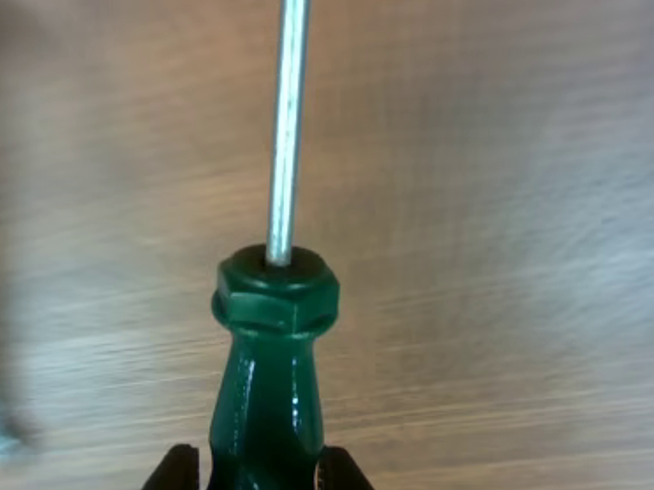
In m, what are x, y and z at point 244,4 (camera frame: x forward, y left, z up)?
(0.099, 0.015, 0.042)

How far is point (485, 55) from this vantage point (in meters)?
0.108

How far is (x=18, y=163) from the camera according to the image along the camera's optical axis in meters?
0.108

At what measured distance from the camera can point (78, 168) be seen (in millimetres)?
110

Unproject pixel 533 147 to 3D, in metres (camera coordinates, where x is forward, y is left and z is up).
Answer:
(0.118, -0.040, 0.019)

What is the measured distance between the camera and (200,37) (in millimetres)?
101

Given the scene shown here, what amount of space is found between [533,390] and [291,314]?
0.098 m

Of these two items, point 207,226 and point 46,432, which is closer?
point 207,226

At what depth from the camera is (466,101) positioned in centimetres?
11.2

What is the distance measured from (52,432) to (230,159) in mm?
93

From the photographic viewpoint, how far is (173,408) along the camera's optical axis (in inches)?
5.66

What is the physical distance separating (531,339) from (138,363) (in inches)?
3.75

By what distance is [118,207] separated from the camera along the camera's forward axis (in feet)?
0.376

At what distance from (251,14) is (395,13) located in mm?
25

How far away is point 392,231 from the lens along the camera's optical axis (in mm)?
124

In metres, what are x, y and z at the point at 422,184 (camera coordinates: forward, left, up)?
(0.119, -0.019, 0.012)

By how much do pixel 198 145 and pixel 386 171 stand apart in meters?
0.038

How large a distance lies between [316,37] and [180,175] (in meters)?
0.037

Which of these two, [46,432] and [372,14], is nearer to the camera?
[372,14]

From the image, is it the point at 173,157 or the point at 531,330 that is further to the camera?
the point at 531,330

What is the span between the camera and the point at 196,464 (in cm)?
8.2
